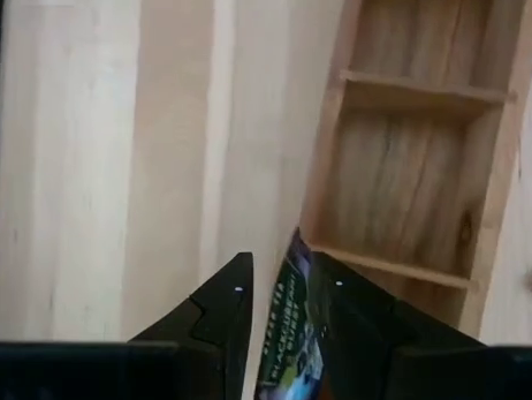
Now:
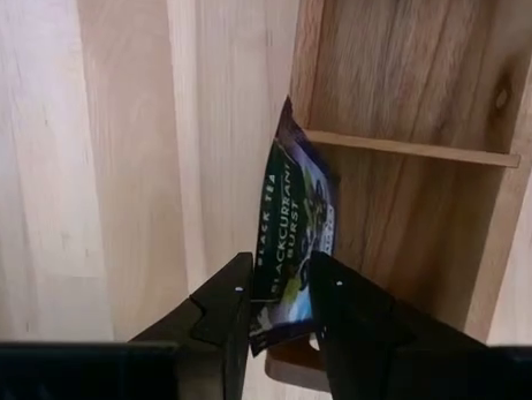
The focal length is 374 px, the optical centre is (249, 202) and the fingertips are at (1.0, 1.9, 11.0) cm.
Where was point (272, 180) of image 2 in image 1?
[280, 288]
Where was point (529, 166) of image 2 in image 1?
[485, 291]
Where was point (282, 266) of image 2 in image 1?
[282, 356]
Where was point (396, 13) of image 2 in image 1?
[386, 157]
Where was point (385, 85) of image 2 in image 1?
[376, 210]
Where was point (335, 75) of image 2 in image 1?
[337, 198]
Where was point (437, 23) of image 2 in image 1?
[417, 167]
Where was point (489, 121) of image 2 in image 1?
[457, 249]
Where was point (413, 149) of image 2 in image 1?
[395, 268]
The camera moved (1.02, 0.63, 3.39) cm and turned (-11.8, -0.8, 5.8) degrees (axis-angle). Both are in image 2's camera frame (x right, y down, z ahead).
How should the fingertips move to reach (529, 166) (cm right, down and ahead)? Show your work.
Same point in image 1: (485, 291)
Lens distortion: small
Without the rotation = (485, 291) rotated by (11.8, 0.8, -5.8) degrees = (491, 189)
Disparity in x = 491 - 529 = -38 px
Pixels from centre = 491 - 249 = 242 px
Depth = (focal length * move right - pixels from centre * move ahead) / disparity = (374 * 1.02 - 242 * 3.39) / (-38) = (381.48 - 820.38) / (-38) = -438.9 / (-38) = 11.5 cm
Right of the camera = (x - centre x) * depth / focal length = (529 - 249) * 11.5 / 374 = 8.6 cm
Down from the camera = (y - centre y) * depth / focal length = (166 - 202) * 11.5 / 374 = -1.1 cm
Offset = (right, down, depth) - fingertips = (8.6, -1.1, 11.5) - (1.0, 1.9, 11.0) = (7.6, -3.0, 0.5) cm
Between the fingers? no
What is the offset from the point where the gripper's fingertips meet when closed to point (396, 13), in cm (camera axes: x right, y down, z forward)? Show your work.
Same point in image 1: (386, 157)
Lens distortion: small
Without the rotation = (386, 157) rotated by (11.8, 0.8, -5.8) degrees = (390, 60)
Disparity in y = 60 - 13 = 47 px
Pixels from centre = 60 - 202 = -142 px
Depth = (focal length * move down - pixels from centre * move ahead) / disparity = (374 * 0.63 - (-142) * 3.39) / 47 = (235.62 - (-481.38)) / 47 = 717 / 47 = 15.3 cm
Right of the camera = (x - centre x) * depth / focal length = (396 - 249) * 15.3 / 374 = 6.0 cm
Down from the camera = (y - centre y) * depth / focal length = (13 - 202) * 15.3 / 374 = -7.7 cm
Offset = (right, down, depth) - fingertips = (6.0, -7.7, 15.3) - (1.0, 1.9, 11.0) = (5.0, -9.6, 4.3) cm
Between the fingers? no
